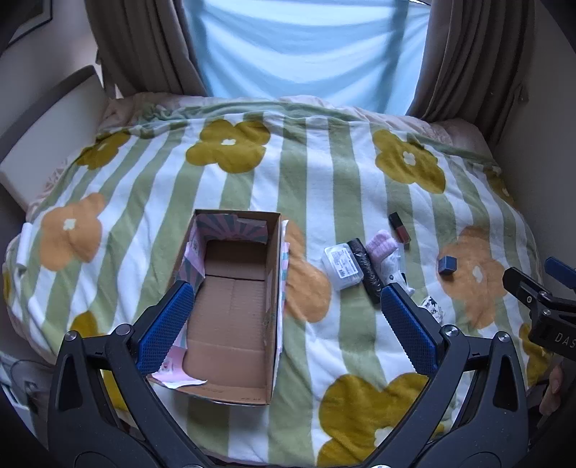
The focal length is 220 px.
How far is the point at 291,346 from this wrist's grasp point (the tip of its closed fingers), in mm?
282

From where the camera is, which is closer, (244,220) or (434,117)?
(244,220)

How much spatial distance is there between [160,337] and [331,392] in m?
0.346

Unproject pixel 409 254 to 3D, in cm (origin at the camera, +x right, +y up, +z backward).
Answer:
(29.1, -8.1, -47.0)

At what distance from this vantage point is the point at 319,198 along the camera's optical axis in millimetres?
544

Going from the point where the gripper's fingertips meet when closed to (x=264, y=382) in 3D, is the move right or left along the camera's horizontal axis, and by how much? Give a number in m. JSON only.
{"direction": "left", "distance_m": 0.039}

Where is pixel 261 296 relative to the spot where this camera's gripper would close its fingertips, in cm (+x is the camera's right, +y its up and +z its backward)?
(-5.0, -11.1, -27.4)

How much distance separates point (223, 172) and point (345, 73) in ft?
2.648

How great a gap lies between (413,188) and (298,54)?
0.799m

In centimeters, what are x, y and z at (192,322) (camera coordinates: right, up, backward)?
(-17.9, -19.1, -35.4)

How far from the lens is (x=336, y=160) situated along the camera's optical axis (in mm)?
592

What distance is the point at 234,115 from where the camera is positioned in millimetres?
704

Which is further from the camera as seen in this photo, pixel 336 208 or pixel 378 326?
pixel 336 208

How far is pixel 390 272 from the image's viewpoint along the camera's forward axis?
43.4 cm

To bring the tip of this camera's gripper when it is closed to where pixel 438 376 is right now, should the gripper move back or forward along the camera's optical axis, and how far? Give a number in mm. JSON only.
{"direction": "back", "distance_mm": 87}

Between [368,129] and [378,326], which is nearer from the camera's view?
[378,326]

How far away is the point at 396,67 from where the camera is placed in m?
0.803

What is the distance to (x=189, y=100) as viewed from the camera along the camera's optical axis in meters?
0.797

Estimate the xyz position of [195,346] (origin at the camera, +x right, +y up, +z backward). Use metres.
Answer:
(-0.166, -0.225, -0.326)

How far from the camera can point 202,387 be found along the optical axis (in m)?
0.241

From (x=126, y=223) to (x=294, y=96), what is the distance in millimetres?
714

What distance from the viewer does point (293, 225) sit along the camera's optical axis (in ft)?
1.660

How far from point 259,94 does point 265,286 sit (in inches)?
38.27

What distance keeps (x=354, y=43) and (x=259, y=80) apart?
50.0 centimetres

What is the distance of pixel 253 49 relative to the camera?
0.802 m

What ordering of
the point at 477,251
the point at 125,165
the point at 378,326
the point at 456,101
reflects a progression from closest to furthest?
the point at 378,326
the point at 477,251
the point at 125,165
the point at 456,101

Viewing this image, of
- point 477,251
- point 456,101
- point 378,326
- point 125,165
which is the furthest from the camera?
point 456,101
